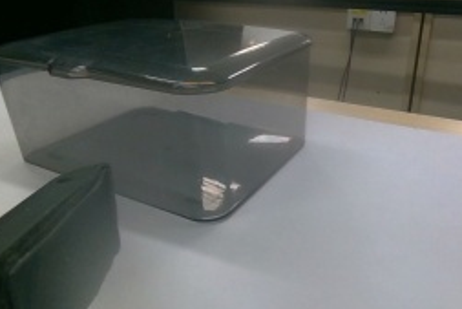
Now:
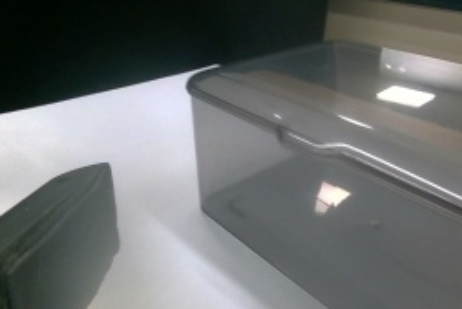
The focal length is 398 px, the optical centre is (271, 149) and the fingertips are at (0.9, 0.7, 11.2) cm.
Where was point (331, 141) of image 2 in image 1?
[81, 64]
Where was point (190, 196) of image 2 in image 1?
[17, 155]
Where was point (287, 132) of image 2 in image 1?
[54, 67]
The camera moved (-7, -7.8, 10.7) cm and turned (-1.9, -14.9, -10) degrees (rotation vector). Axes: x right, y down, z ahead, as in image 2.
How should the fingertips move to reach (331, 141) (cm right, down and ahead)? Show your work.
Same point in image 1: (81, 64)
Lens distortion: small
With the camera's turn undone = (81, 64) rotated by (1.9, 14.9, 10) degrees = (212, 36)
Parallax in x = 212 - 331 = -119 px
Pixels from centre = 212 - 271 = -59 px
Depth = (focal length * move right - pixels from centre * move ahead) / parallax = (398 * (-7) - (-59) * 10.7) / (-119) = (-2786 - (-631.3)) / (-119) = -2154.7 / (-119) = 18.1 cm
Right of the camera = (x - centre x) * depth / focal length = (331 - 271) * 18.1 / 398 = 2.7 cm
Down from the camera = (y - centre y) * depth / focal length = (141 - 149) * 18.1 / 398 = -0.4 cm
From the fingertips = (right, down, depth) - fingertips = (2.7, -0.4, 18.1) - (0.9, 0.7, 11.2) = (1.8, -1.1, 6.9) cm
Would the fingertips close on that exact spot? no
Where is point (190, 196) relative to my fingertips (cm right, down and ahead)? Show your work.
Same point in image 1: (17, 155)
Lens distortion: small
With the camera's turn undone = (17, 155) rotated by (1.9, 14.9, 10) degrees = (147, 111)
Parallax in y = 111 - 196 = -85 px
Pixels from centre = 111 - 149 = -38 px
Depth = (focal length * move down - pixels from centre * move ahead) / parallax = (398 * (-7.8) - (-38) * 10.7) / (-85) = (-3104.4 - (-406.6)) / (-85) = -2697.8 / (-85) = 31.7 cm
Right of the camera = (x - centre x) * depth / focal length = (190 - 271) * 31.7 / 398 = -6.5 cm
Down from the camera = (y - centre y) * depth / focal length = (196 - 149) * 31.7 / 398 = 3.7 cm
From the fingertips = (right, down, depth) - fingertips = (-6.5, 3.7, 31.7) - (0.9, 0.7, 11.2) = (-7.4, 3.0, 20.5) cm
Would the fingertips close on that exact spot? no
